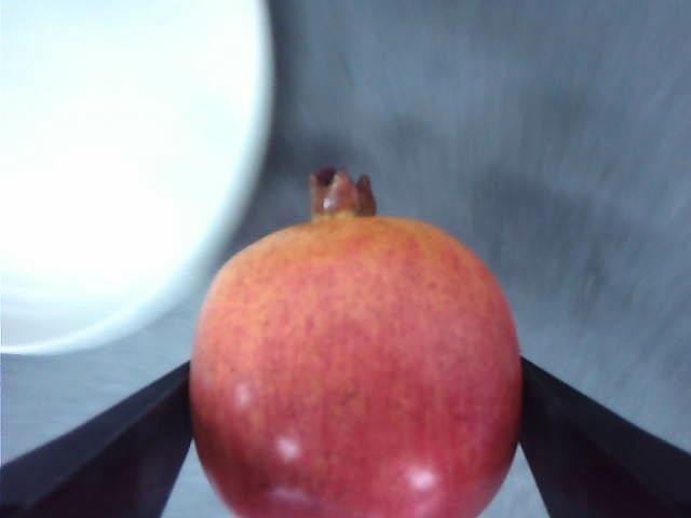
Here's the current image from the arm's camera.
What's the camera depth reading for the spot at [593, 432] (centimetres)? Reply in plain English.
Depth: 8.8 cm.

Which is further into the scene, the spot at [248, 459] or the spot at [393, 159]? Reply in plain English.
It would be the spot at [393, 159].

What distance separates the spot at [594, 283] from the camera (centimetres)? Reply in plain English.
Approximately 17.3 cm.

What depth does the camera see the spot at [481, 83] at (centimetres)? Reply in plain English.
Estimated at 16.8 cm.

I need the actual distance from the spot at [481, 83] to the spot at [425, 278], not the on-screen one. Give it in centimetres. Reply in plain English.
Looks like 10.3 cm.

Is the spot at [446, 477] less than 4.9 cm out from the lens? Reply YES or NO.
NO

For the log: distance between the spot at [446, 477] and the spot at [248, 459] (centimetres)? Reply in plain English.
Best guess: 3.4 cm.

